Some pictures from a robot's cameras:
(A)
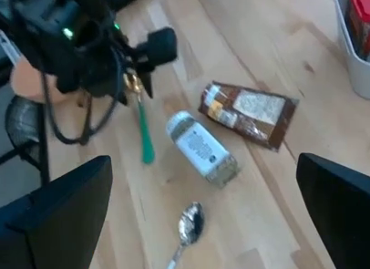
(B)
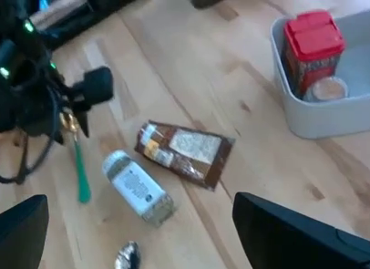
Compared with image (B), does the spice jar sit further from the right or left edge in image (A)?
left
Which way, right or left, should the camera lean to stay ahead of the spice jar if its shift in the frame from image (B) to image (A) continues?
right
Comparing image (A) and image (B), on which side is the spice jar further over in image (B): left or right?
left
